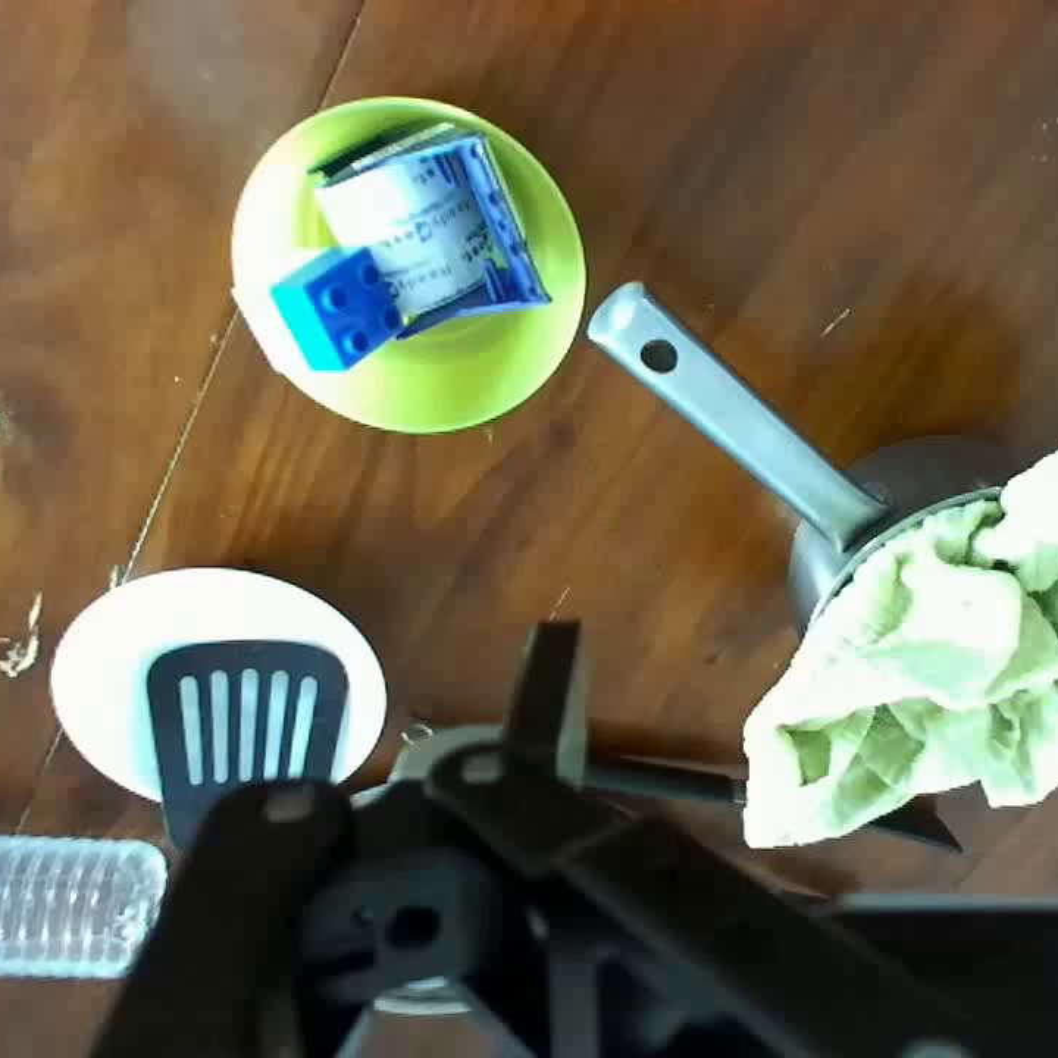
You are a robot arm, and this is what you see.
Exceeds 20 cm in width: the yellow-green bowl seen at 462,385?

No.

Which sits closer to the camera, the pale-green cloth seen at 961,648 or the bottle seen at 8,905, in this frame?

pale-green cloth

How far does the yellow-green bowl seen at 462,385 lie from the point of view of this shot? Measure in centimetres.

40.9

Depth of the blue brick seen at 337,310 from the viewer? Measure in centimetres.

35.8

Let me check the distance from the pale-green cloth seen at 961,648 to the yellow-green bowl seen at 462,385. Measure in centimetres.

21.4

